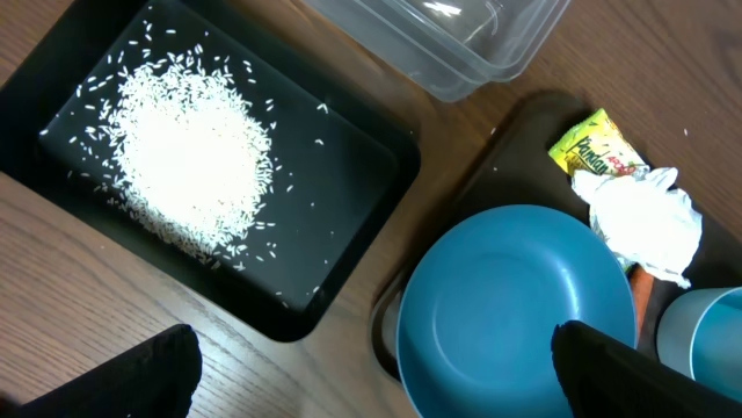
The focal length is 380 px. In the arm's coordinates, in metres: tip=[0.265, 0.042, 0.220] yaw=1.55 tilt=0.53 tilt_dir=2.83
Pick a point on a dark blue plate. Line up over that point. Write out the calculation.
Dark blue plate: pixel (518, 273)
Going straight down, the gripper lands at: (326, 262)
Gap right in the image ≈ 0.173 m
Gap up in the image ≈ -0.009 m
Image right, in the arm's axes = (cos(yaw), sin(yaw)) = (cos(1.55), sin(1.55)) = (0.021, 1.000)
Image up, in the arm's axes = (-sin(yaw), cos(yaw)) = (-1.000, 0.021)
Move = gap right × image right + gap up × image up = 0.173 × (0.021, 1.000) + (-0.009) × (-1.000, 0.021) = (0.013, 0.173) m
Goal = tip + move = (0.265, 0.042) + (0.013, 0.173) = (0.278, 0.215) m
Distance to move = √(0.013² + 0.173²) = 0.173 m
Already lined up (within 0.02 m)? 0.173 ≥ 0.02, so no
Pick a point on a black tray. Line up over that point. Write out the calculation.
Black tray: pixel (351, 174)
Going straight down, the gripper lands at: (326, 262)
Gap right in the image ≈ 0.020 m
Gap up in the image ≈ 0.075 m
Image right, in the arm's axes = (cos(yaw), sin(yaw)) = (cos(1.55), sin(1.55)) = (0.021, 1.000)
Image up, in the arm's axes = (-sin(yaw), cos(yaw)) = (-1.000, 0.021)
Move = gap right × image right + gap up × image up = 0.020 × (0.021, 1.000) + 0.075 × (-1.000, 0.021) = (-0.075, 0.022) m
Goal = tip + move = (0.265, 0.042) + (-0.075, 0.022) = (0.190, 0.064) m
Distance to move = √((-0.075)² + 0.022²) = 0.078 m
Already lined up (within 0.02 m)? 0.078 ≥ 0.02, so no
